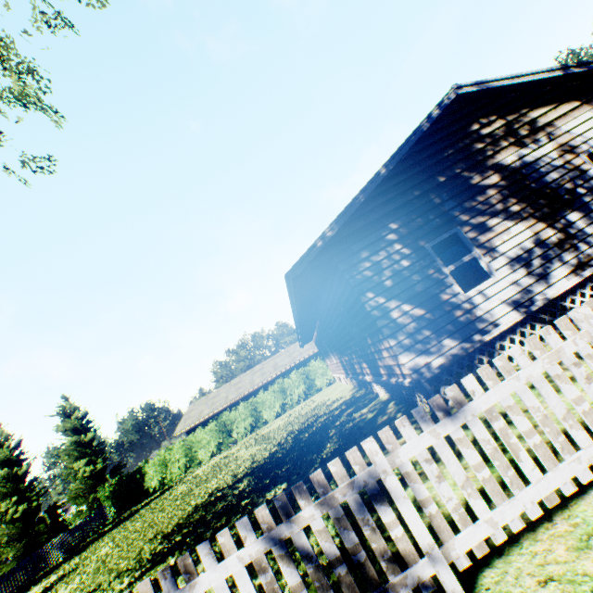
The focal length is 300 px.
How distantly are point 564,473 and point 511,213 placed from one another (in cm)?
685

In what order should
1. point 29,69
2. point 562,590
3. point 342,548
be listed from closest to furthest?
point 562,590
point 342,548
point 29,69

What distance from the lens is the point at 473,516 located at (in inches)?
129

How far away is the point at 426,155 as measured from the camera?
7992 millimetres

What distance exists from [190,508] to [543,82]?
18154 mm

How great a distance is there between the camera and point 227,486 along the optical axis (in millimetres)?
11648

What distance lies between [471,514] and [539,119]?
9992mm

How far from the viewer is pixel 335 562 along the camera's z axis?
2535 millimetres

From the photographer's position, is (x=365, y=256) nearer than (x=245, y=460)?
Yes

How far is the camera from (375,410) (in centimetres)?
998

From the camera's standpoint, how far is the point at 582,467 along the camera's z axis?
2.61m

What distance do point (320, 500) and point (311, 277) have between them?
592 centimetres

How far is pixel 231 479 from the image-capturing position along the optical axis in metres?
12.2

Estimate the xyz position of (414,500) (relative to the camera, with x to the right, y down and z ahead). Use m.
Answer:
(1.65, 2.85, 4.13)

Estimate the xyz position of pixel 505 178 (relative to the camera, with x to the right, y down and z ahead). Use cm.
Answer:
(546, -309, 775)

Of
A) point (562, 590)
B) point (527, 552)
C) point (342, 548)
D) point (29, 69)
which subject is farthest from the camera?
point (29, 69)

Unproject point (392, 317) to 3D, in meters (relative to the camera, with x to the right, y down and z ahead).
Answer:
(2.24, 0.49, 6.94)

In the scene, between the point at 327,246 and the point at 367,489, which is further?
the point at 327,246

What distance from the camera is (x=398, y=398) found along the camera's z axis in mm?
9555

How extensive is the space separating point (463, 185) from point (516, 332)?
3884 mm

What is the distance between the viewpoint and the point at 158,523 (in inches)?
473

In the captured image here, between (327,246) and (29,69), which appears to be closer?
(327,246)

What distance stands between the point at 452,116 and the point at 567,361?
26.3ft
